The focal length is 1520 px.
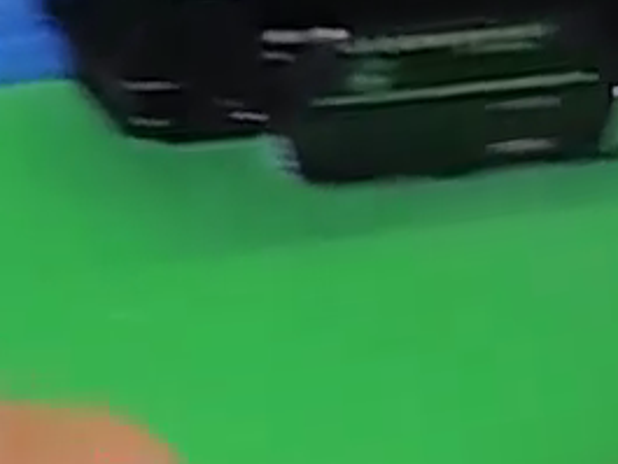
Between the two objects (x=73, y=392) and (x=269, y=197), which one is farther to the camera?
(x=269, y=197)

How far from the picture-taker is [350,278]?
563mm

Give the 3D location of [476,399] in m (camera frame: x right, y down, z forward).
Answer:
(0.059, 0.059, 0.535)

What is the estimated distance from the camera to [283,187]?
23.07 inches

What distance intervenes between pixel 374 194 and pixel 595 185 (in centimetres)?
8.8

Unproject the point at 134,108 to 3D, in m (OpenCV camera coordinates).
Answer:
(-0.062, -0.044, 0.536)

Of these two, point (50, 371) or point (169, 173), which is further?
point (169, 173)

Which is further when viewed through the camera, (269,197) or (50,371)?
(269,197)

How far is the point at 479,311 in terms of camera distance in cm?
55.6

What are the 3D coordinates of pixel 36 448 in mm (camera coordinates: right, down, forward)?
(-29, 23, 165)

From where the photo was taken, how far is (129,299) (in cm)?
54.1

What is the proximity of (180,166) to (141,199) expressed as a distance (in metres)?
0.023

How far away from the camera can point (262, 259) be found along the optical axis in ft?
1.848

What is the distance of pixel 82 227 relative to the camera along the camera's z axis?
1.812ft

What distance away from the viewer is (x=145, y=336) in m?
0.536

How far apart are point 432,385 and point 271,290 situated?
0.068 metres

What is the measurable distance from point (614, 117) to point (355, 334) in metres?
0.140

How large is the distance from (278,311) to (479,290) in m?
0.075

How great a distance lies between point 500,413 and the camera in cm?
53.2

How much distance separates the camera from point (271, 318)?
54.9cm
